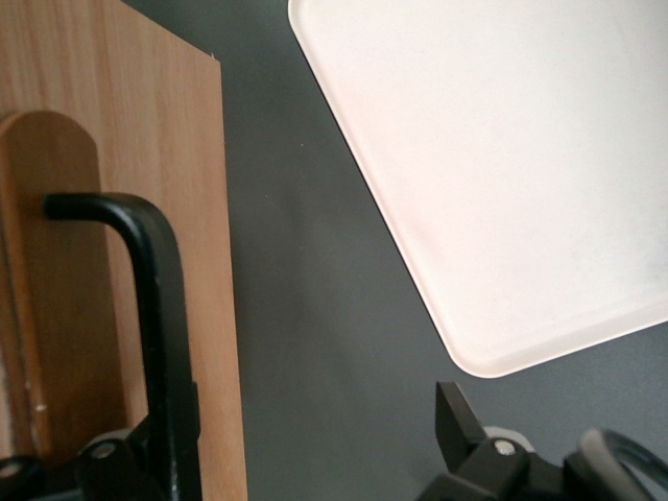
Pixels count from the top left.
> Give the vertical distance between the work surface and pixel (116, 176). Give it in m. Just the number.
0.236
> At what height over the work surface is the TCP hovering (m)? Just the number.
0.223
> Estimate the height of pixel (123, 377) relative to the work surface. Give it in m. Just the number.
0.249
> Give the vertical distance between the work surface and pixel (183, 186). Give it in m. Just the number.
0.194
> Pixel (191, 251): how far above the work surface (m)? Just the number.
0.195
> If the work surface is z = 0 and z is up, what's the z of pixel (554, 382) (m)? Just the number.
0.000
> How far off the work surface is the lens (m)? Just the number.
0.360
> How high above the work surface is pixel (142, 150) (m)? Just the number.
0.219
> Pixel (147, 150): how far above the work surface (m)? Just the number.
0.216
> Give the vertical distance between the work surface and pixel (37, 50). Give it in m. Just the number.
0.257
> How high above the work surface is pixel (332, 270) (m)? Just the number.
0.000
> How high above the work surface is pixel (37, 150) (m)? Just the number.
0.267
